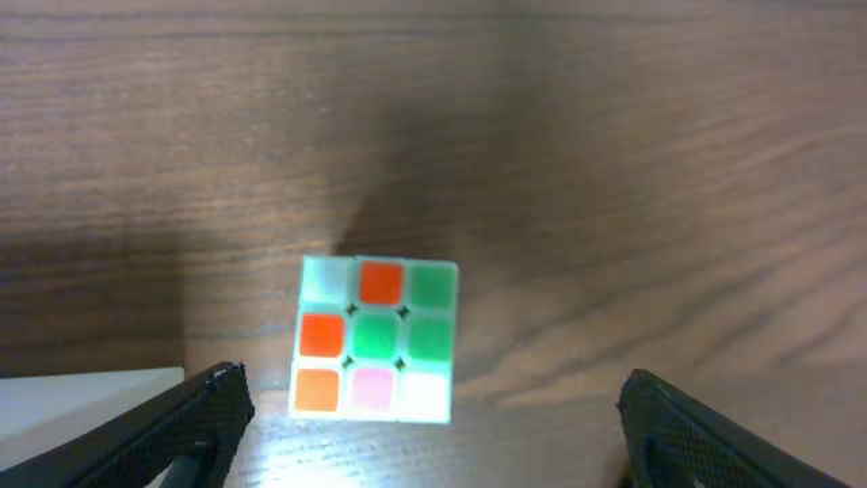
Question: Would you say the multicoloured cube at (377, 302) is left or right of the gripper?
Answer: left

Question: I need the approach-axis distance from the fingertips to the multicoloured cube. I need it in cm.
Answer: 6.0

